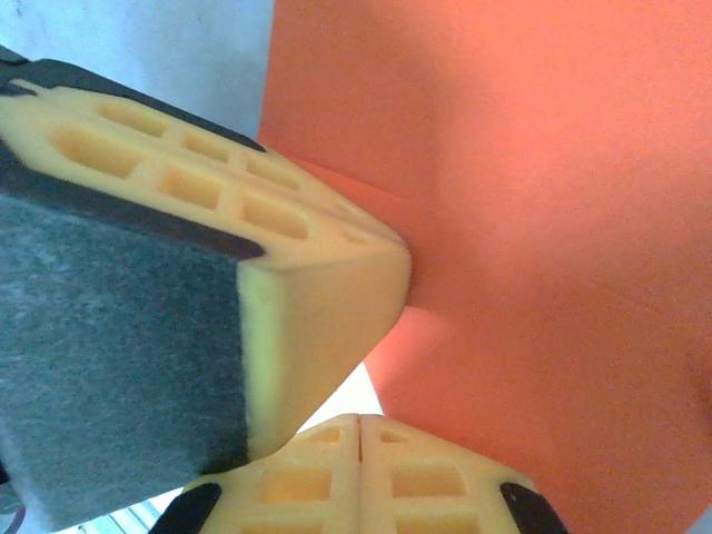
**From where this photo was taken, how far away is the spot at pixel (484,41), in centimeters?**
6.5cm

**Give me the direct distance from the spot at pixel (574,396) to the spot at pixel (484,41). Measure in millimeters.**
58mm

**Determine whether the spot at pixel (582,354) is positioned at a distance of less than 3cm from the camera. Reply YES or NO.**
NO

